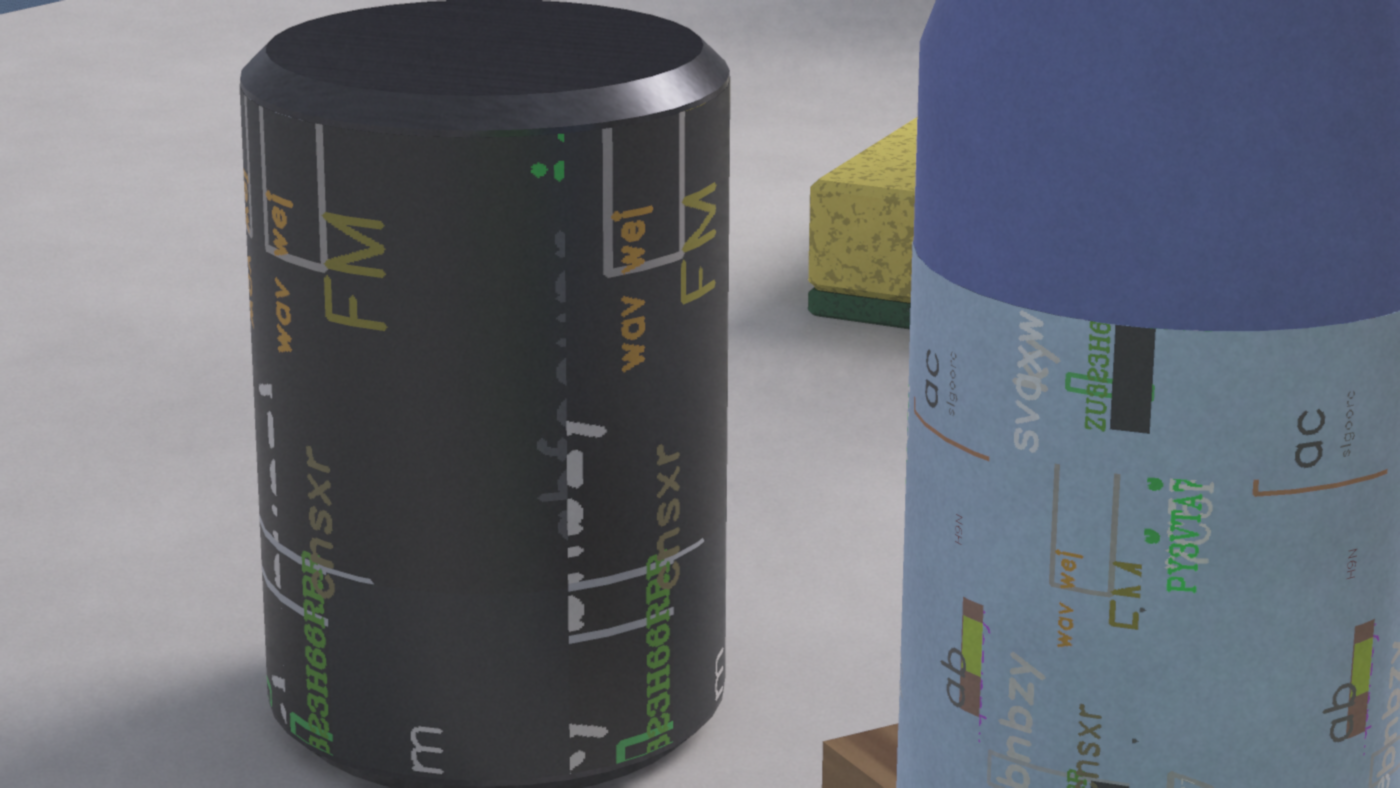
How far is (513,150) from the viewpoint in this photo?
42.4 centimetres

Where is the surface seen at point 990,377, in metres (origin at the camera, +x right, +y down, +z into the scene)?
(0.031, -0.002, 0.323)

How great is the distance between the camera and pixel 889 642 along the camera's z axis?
0.518 m

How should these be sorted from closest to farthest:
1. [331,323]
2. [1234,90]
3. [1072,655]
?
[1234,90]
[1072,655]
[331,323]

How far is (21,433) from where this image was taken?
614 millimetres

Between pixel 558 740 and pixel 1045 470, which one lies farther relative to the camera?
pixel 558 740

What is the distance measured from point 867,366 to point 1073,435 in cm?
33.9

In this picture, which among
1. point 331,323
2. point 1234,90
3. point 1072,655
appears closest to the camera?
point 1234,90

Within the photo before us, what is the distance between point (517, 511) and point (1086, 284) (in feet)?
0.489

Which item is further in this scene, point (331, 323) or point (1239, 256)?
point (331, 323)

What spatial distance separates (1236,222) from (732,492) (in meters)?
0.285

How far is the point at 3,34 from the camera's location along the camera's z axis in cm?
96.3

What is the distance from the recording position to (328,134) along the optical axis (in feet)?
1.409

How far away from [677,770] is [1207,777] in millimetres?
157

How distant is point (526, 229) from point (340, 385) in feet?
0.125

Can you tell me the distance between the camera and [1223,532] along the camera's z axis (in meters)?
0.317

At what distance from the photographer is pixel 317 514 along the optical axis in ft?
1.483

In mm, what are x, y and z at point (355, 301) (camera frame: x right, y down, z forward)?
(-50, -13, 436)

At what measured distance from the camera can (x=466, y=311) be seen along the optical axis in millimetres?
432

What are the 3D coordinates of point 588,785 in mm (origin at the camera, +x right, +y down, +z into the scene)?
(-17, 60, 465)

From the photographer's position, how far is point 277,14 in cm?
99.3

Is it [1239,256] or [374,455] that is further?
[374,455]

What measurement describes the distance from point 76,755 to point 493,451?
0.091 metres
